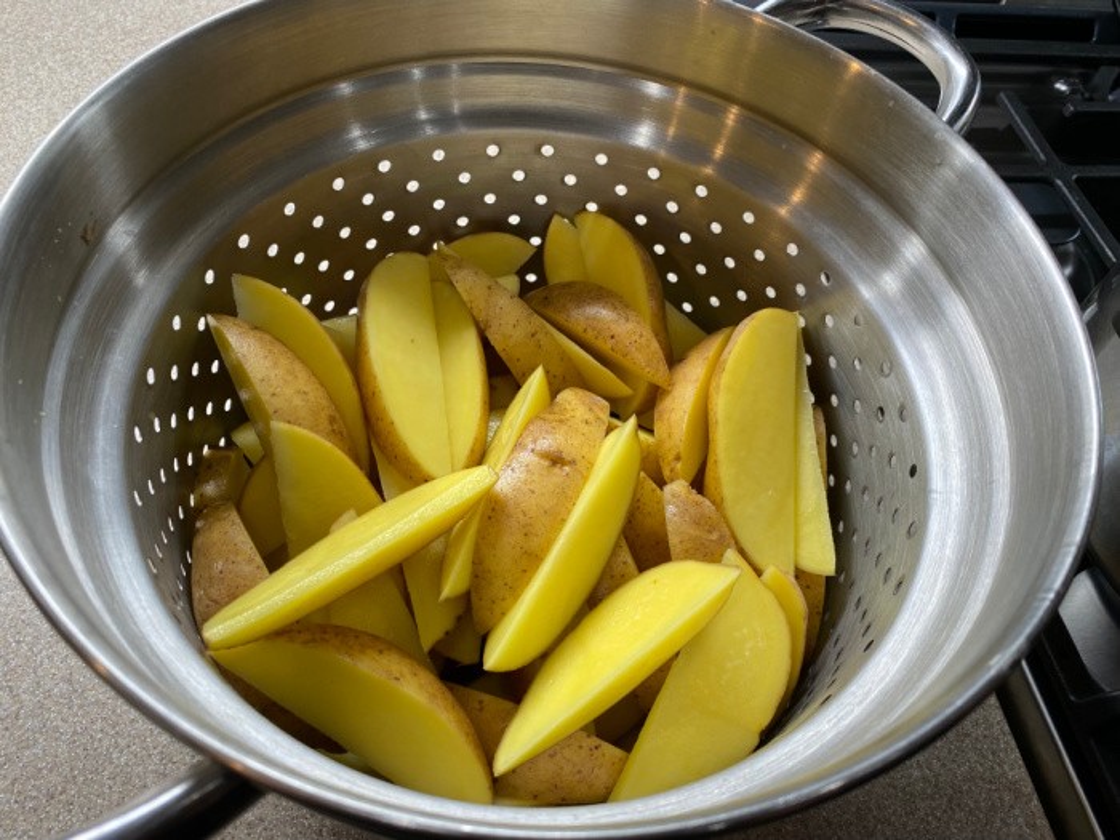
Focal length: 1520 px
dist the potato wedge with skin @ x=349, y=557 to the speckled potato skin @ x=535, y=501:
5.5 cm
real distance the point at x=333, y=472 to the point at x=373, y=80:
11.8 cm
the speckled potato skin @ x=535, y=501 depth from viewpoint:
42.0 cm
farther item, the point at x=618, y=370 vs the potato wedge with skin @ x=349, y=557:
the point at x=618, y=370
